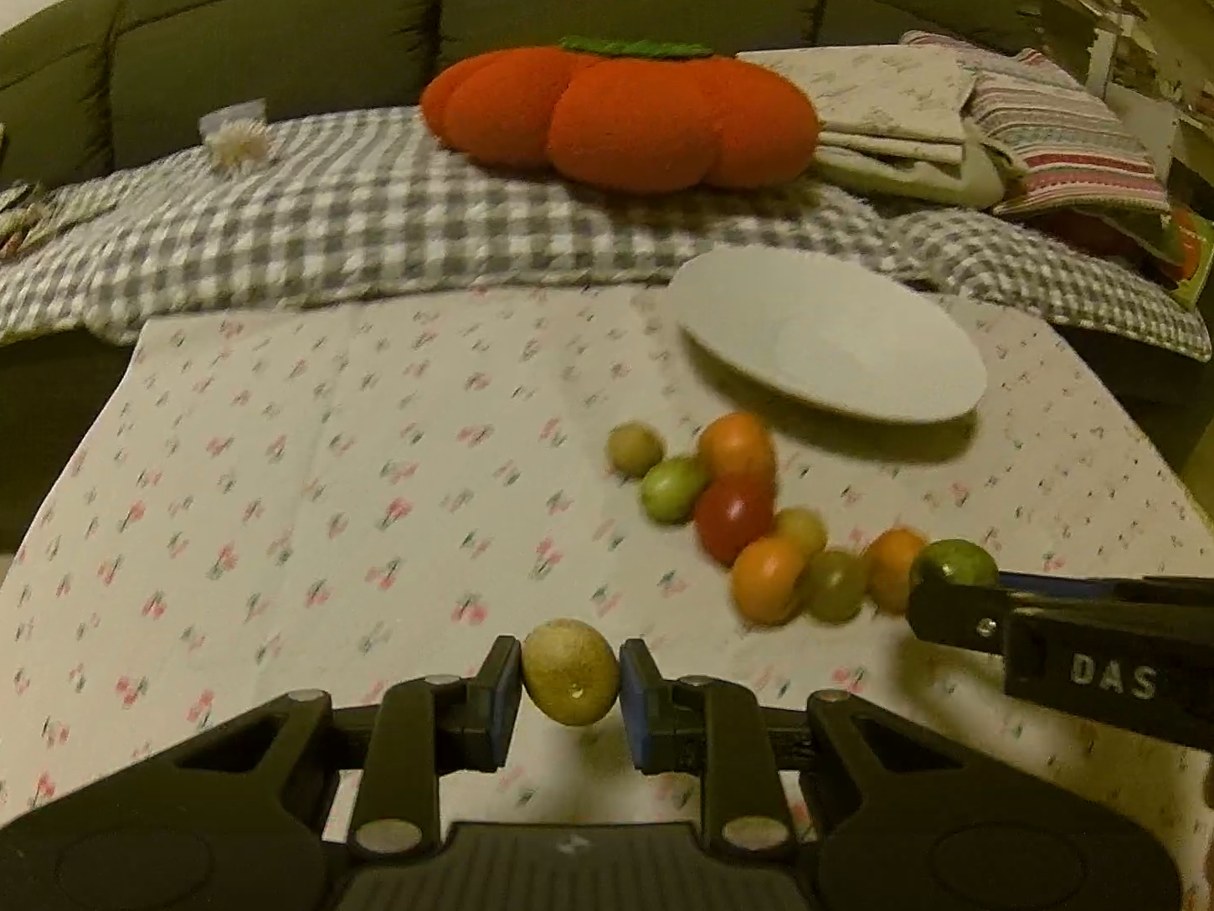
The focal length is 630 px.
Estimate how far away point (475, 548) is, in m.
0.274
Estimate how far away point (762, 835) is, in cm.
6.1
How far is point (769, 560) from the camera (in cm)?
23.5
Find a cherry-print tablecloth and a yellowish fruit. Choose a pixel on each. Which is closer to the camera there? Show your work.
Cherry-print tablecloth: at (287, 480), depth ≈ 29.9 cm
Yellowish fruit: at (569, 672), depth ≈ 14.1 cm
Comparison: 14.1 < 29.9
Answer: yellowish fruit
